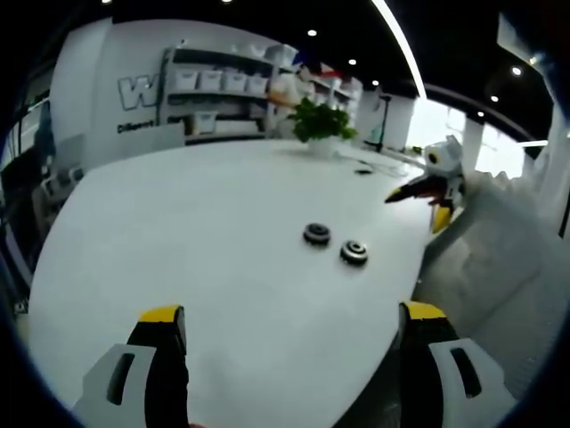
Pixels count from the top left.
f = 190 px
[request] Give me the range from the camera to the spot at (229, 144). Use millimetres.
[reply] 1046mm.
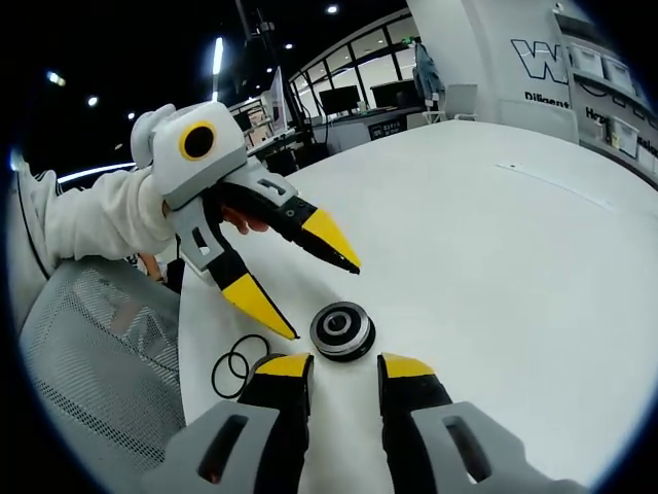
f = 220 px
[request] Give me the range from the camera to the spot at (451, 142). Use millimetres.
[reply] 480mm.
